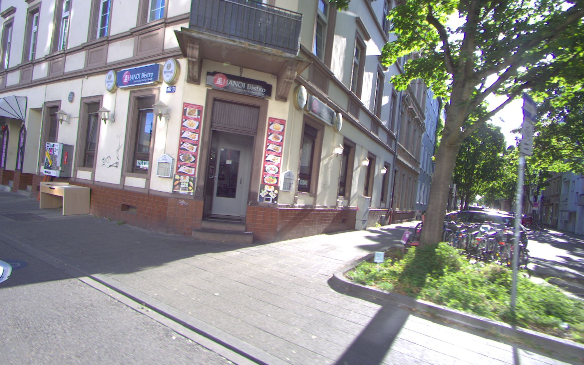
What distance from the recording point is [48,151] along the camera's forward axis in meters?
9.72

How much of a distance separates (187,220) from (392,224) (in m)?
14.6

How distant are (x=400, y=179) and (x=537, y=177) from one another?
33.1 metres

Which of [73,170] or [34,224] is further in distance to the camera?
[73,170]

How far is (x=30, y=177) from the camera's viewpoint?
12.0 m

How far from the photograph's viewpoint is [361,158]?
1306 centimetres

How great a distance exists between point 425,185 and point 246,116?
28008 millimetres

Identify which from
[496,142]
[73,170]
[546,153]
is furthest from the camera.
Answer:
[496,142]

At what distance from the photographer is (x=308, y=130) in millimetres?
9032

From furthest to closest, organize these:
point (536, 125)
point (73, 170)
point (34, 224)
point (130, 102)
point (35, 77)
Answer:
point (35, 77)
point (73, 170)
point (130, 102)
point (34, 224)
point (536, 125)

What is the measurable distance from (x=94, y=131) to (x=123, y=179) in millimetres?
3102

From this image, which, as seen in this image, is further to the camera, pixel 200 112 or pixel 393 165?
pixel 393 165

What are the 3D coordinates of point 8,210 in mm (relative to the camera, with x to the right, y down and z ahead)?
(-8087, 554, 8508)

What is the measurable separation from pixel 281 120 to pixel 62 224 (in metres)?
5.92

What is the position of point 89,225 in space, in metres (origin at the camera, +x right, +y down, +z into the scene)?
(-5.00, 0.83, 7.37)

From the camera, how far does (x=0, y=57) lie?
1385 centimetres

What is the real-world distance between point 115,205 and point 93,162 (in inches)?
115

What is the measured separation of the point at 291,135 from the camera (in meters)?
8.00

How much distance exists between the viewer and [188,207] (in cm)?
710

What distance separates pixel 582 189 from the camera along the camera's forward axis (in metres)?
34.3

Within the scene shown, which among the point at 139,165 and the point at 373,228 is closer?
the point at 139,165

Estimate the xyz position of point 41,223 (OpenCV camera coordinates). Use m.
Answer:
(-6.09, 0.77, 7.25)

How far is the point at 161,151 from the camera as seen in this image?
7.38 meters
